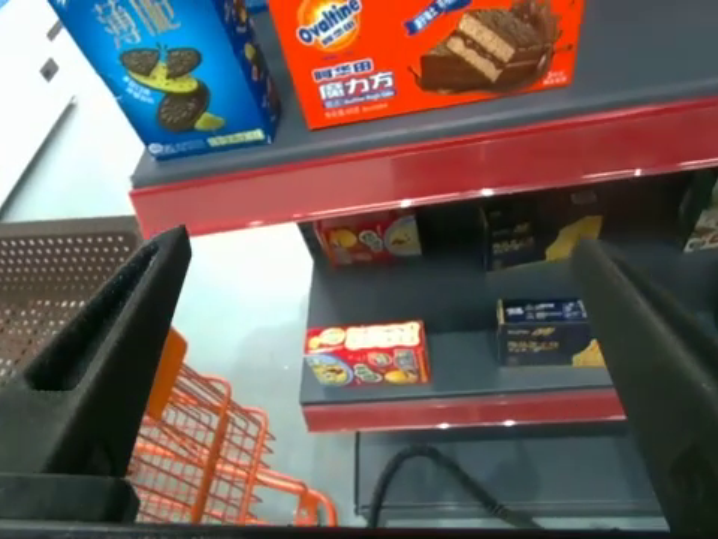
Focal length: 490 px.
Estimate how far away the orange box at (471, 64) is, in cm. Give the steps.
Physical span ≈ 17.4 cm
Edges: (287, 64), (573, 64)
Span in the image = 573 - 287 = 286 px
Depth = focal length * physical span / span in the image = 490 * 17.4 / 286 = 29.8 cm
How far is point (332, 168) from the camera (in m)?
0.324
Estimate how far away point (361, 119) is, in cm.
33.1
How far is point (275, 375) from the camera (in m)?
1.394
